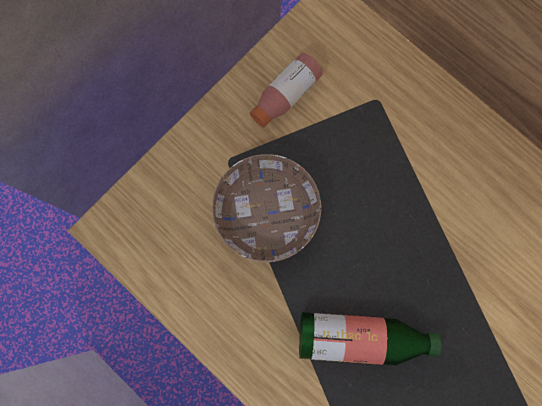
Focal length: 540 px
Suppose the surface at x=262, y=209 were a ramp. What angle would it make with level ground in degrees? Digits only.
0

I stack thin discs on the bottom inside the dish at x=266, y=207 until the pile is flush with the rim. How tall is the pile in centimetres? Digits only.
5.5

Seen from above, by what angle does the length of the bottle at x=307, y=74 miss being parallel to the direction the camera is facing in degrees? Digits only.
42

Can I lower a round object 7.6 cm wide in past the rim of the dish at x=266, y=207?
Yes.

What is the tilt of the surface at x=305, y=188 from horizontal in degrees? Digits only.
66

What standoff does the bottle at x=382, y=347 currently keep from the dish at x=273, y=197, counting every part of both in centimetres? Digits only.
7.4

